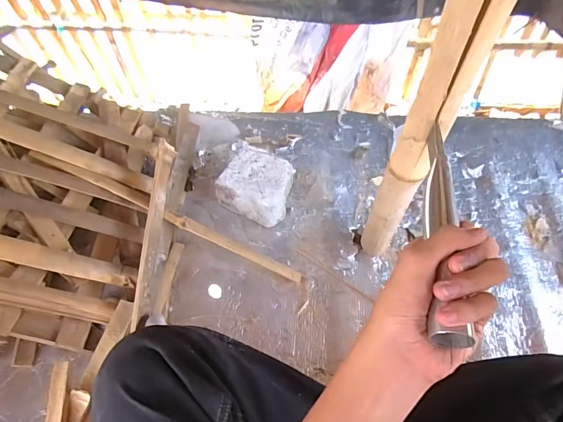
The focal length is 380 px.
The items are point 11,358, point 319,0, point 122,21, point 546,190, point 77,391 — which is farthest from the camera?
point 122,21

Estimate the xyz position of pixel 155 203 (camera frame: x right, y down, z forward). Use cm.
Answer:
(-21.5, -1.3, 63.7)

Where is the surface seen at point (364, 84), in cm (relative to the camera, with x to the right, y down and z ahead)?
(30.5, -46.6, 139.6)

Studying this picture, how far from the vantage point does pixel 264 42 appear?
130.6 centimetres

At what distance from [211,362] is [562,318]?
576mm

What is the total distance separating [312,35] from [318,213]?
76.6cm

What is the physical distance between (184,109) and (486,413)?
787mm

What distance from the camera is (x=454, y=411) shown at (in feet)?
1.400

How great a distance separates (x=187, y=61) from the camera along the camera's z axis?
1591 mm

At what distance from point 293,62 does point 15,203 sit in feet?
3.343

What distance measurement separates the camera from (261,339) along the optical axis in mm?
604

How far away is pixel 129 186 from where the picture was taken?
683 mm

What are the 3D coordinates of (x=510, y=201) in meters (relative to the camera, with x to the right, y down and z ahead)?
(0.452, -0.018, 0.754)

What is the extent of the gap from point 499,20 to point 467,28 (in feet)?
0.082

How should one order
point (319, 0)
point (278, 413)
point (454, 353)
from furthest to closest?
point (319, 0), point (278, 413), point (454, 353)

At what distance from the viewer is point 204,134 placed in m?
0.877

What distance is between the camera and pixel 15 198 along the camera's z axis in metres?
0.592

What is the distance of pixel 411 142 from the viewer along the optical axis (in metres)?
0.456

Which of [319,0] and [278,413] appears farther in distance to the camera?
[319,0]

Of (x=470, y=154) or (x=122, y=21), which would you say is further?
(x=122, y=21)

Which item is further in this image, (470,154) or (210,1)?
(210,1)

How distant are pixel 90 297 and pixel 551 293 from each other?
0.759 m

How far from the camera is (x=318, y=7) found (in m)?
1.127
